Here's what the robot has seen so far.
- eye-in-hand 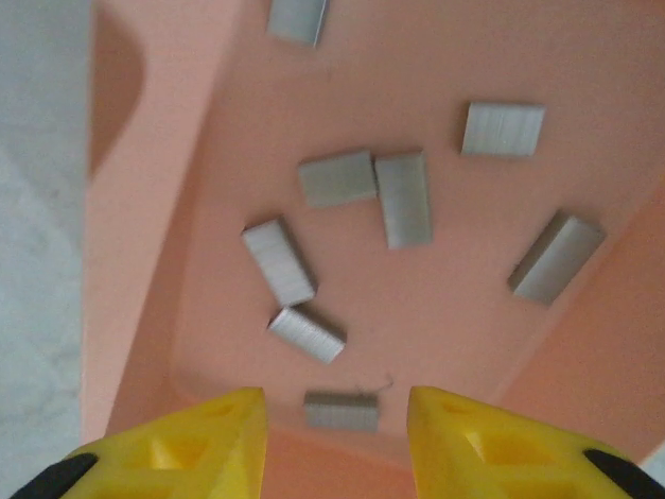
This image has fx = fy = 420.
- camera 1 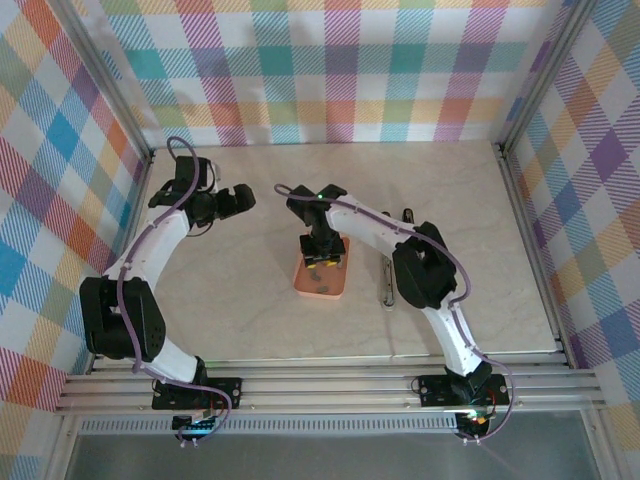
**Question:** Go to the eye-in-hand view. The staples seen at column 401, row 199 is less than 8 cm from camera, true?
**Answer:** no

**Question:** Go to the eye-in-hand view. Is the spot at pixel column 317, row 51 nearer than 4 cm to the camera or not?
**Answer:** no

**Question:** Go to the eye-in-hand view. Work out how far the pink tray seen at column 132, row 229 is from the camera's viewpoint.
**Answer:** 9.9 cm

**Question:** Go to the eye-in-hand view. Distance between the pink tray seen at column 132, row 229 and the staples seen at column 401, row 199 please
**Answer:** 6.8 cm

